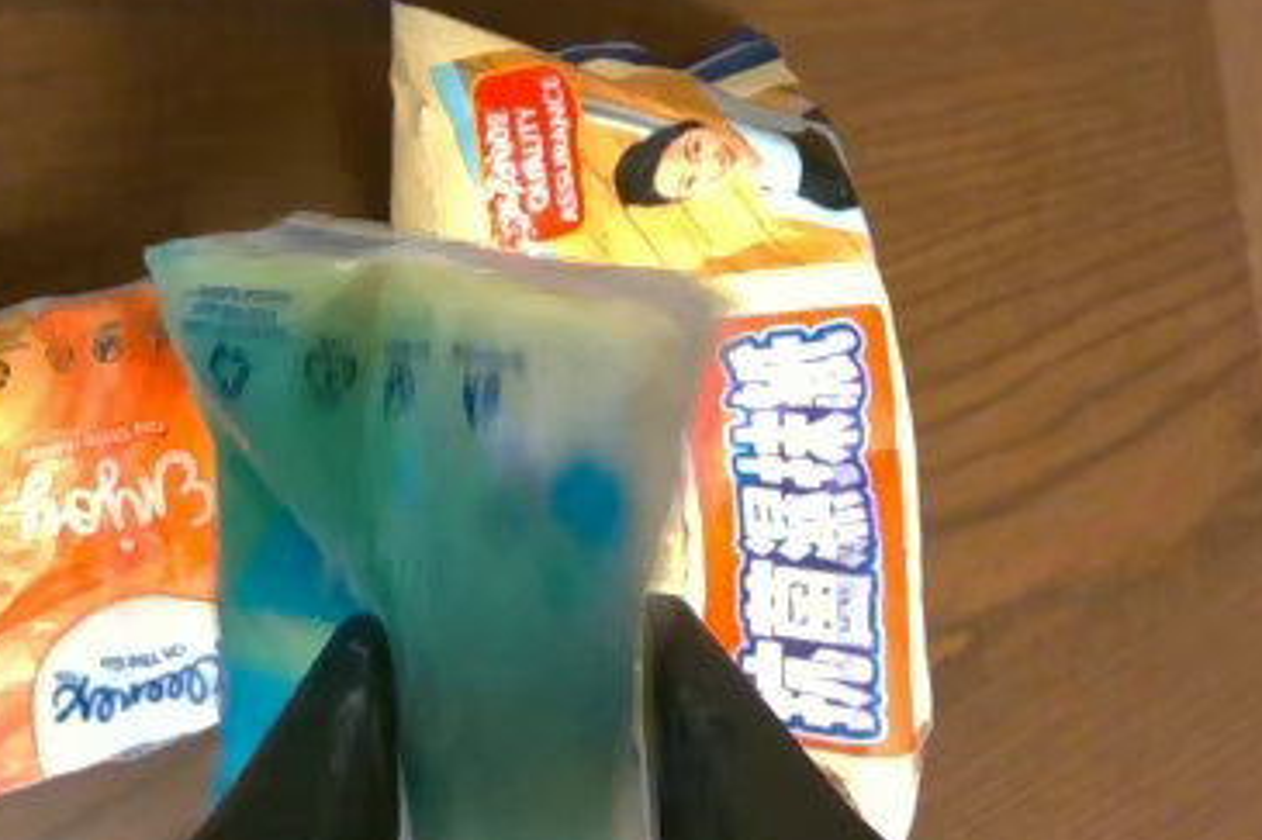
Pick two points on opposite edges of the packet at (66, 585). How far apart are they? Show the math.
Actual span: about 7.6 cm
Endpoints: (20, 308), (96, 761)
Span in pixels = sqrt((96 - 20)^2 + (761 - 308)^2) = 459 px
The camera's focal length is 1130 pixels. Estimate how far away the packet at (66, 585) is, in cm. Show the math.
Distance from the camera = focal length * actual span / span in pixels = 1130 * 7.6 / 459 = 18.7 cm
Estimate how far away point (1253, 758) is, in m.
0.37
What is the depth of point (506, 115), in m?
0.19
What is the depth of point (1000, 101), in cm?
32.2
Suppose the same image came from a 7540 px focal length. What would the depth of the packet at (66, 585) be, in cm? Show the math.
Distance from the camera = focal length * actual span / span in pixels = 7540 * 7.6 / 459 = 124.8 cm
